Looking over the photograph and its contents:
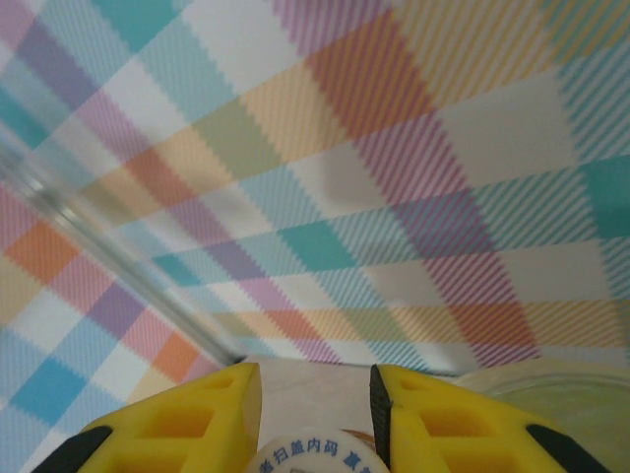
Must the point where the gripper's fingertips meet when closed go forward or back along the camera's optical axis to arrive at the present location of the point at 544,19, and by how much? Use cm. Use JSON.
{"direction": "forward", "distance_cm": 16.1}

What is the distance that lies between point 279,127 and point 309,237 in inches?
6.46

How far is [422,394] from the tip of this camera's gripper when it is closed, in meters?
0.028

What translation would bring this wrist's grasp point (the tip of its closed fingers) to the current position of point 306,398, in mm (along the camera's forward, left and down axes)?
(644, 9, 271)

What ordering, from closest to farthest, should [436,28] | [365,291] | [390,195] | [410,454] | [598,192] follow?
[410,454] → [436,28] → [598,192] → [390,195] → [365,291]

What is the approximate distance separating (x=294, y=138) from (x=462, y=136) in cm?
16.5

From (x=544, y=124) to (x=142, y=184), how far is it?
0.517 m

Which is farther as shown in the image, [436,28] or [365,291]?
[365,291]

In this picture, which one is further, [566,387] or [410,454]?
[566,387]

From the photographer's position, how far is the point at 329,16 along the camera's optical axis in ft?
1.003

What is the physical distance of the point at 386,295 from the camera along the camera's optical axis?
54.2 cm

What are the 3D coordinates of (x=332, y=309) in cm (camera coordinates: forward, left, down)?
(62.8, -3.5, 11.7)

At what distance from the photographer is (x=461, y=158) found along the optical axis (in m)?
0.348

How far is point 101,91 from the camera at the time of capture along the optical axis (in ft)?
1.538

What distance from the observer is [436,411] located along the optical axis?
7.0cm

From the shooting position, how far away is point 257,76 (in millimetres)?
370

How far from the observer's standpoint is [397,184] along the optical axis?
1.301ft

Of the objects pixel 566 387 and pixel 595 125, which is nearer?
pixel 566 387

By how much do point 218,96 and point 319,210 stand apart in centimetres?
17.1

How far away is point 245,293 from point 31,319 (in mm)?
371

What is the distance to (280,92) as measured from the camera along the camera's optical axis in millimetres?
373

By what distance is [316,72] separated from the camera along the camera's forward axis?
1.126ft

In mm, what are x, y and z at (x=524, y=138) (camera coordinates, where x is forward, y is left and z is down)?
(313, -174, -81)

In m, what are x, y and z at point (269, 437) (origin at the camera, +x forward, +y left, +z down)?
(0.723, 0.077, 0.374)

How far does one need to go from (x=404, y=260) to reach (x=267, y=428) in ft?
1.537

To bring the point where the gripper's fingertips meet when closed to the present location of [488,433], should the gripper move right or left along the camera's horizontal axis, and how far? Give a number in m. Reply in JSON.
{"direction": "right", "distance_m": 0.028}

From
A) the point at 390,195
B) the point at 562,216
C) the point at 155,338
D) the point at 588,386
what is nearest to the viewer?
the point at 588,386
